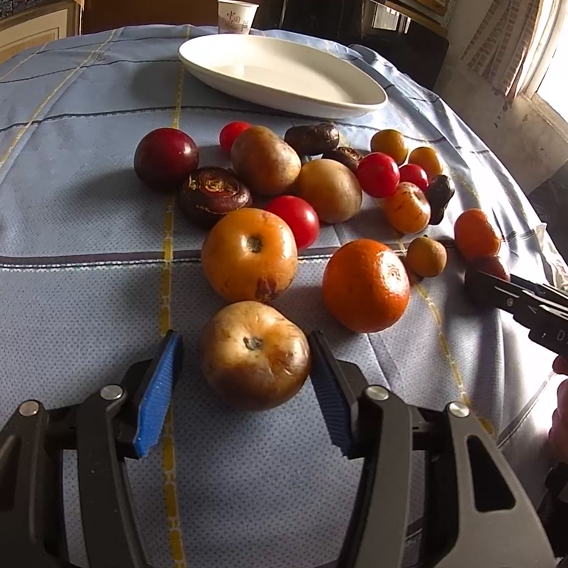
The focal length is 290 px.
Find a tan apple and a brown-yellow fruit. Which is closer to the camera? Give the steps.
Tan apple: pixel (254, 352), depth: about 9.9 cm
Brown-yellow fruit: pixel (324, 184), depth: about 16.6 cm
Compare the depths: 9.9 < 16.6
Closer to the camera: tan apple
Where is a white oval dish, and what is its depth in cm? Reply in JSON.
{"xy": [277, 73], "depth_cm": 32.0}
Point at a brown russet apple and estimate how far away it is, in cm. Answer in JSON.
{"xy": [267, 165], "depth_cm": 15.9}
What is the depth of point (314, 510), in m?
0.083
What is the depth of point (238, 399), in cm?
9.4
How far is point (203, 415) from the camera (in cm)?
10.7
